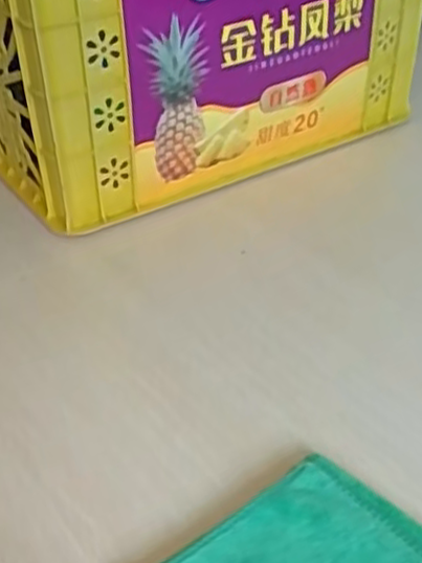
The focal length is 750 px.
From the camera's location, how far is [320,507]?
0.427m

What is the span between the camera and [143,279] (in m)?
0.630

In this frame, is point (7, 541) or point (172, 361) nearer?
point (7, 541)

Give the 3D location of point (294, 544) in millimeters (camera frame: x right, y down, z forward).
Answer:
(44, 141, 407)

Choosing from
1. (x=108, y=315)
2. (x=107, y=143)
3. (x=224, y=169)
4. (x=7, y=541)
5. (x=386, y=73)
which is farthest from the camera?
(x=386, y=73)

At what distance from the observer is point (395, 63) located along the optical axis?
87.9 cm

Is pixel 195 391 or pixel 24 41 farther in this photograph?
pixel 24 41

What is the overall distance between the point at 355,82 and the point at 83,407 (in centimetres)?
51.5

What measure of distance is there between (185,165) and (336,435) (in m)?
0.361

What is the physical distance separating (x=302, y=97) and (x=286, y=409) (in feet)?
1.385

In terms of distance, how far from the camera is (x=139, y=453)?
0.475 metres

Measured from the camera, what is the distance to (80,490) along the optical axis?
0.455 metres

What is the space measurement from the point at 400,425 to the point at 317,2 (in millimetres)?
461

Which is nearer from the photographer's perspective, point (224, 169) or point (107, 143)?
point (107, 143)

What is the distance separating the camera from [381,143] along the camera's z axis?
0.863m

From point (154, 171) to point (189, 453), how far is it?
337 mm

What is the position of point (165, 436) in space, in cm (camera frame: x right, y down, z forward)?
(-3.0, 10.1, 48.5)

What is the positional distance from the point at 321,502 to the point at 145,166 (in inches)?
15.55

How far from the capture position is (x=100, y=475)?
1.518ft

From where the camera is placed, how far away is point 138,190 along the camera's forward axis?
0.732 metres

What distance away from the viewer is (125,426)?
494mm

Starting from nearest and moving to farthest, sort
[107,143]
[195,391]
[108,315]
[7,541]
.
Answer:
[7,541], [195,391], [108,315], [107,143]

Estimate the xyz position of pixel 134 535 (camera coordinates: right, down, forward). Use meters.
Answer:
(-0.044, 0.145, 0.427)
